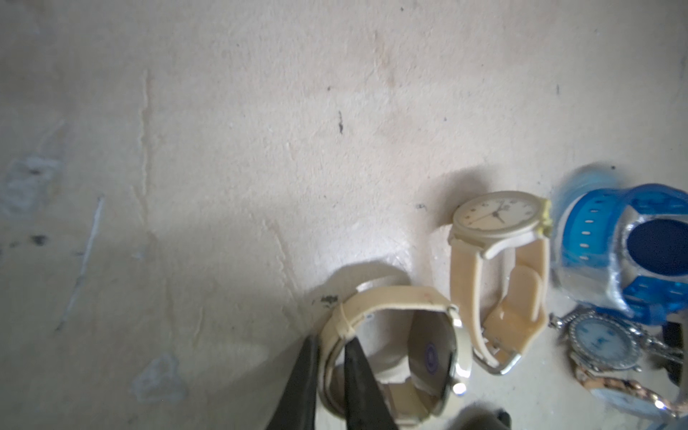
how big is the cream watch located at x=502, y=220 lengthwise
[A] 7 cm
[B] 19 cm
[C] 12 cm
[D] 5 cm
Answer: A
